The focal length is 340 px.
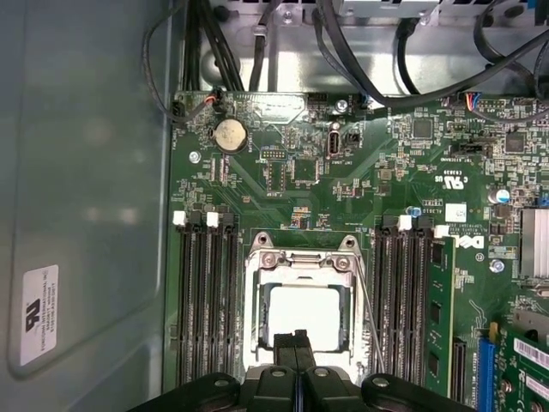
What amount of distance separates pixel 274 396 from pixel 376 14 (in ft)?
0.50

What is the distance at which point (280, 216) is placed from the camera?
22.0cm

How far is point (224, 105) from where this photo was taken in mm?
222

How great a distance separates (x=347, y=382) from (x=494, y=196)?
169 millimetres

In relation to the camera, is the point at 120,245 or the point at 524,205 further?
the point at 524,205

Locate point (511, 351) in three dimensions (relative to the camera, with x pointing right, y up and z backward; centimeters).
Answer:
(13.3, -7.9, -18.7)

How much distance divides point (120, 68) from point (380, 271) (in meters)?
0.18

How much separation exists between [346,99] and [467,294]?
14.5 cm

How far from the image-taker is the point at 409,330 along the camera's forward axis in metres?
0.21

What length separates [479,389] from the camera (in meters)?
0.21

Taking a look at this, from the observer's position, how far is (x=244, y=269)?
0.22 metres

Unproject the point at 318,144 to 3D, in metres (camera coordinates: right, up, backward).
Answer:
(0.030, 0.042, -0.219)

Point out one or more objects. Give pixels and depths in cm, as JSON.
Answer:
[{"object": "cpu cover", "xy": [302, 275], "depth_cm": 21.1}]

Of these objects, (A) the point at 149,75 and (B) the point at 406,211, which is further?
(B) the point at 406,211

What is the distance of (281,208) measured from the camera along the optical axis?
0.721 feet

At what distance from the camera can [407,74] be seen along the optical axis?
0.22 m

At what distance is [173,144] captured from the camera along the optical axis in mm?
224
